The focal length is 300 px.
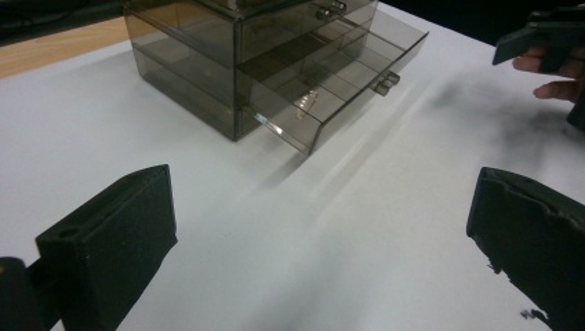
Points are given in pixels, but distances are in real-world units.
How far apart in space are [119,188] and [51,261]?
0.069 ft

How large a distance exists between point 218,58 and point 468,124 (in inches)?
10.91

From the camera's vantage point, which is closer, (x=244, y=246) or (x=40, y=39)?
(x=244, y=246)

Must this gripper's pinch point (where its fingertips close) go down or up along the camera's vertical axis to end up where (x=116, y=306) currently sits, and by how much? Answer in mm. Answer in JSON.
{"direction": "down", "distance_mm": 24}

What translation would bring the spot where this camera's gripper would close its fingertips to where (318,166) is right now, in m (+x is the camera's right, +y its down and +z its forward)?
(0.012, -0.006, 0.143)

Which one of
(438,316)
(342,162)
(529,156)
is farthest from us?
(529,156)

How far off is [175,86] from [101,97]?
0.239 ft

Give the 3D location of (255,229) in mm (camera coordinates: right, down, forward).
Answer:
(-24, 45, 206)

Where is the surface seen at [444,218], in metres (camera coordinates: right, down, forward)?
(0.123, 0.043, 0.237)

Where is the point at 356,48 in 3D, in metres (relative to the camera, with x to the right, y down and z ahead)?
(0.080, -0.141, 0.362)

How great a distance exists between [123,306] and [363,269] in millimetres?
162

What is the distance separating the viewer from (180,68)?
0.248 meters

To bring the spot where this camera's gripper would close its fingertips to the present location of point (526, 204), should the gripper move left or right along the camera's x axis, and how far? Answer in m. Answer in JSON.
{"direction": "right", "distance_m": 0.043}

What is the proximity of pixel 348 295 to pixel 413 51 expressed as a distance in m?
0.255

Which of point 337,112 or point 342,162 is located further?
point 342,162

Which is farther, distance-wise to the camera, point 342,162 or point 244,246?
point 342,162

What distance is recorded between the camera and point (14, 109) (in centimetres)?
24.8

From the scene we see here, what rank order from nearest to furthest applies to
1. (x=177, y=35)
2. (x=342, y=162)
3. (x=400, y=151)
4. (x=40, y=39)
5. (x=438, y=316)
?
(x=438, y=316)
(x=177, y=35)
(x=342, y=162)
(x=400, y=151)
(x=40, y=39)

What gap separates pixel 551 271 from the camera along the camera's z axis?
6.3 centimetres

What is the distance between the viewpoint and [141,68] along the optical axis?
28.8cm

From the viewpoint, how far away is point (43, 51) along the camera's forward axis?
34.0 centimetres

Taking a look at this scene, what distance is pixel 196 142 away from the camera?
0.254 meters

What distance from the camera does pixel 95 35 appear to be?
14.89 inches

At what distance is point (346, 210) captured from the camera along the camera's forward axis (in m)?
0.229

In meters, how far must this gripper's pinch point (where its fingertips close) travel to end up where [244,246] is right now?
0.105

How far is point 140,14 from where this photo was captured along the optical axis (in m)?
0.243

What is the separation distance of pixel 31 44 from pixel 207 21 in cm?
28.9
